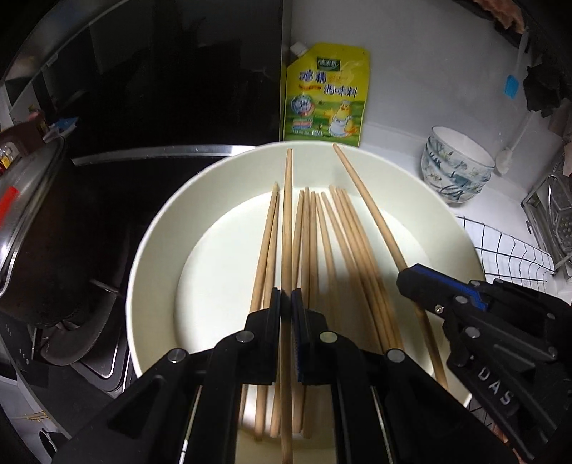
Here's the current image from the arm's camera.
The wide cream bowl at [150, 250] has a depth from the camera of 143 mm.
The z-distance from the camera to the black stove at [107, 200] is 211 mm.
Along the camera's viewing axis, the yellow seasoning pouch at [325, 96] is 275 mm out.
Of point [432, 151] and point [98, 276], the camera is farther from point [432, 151].
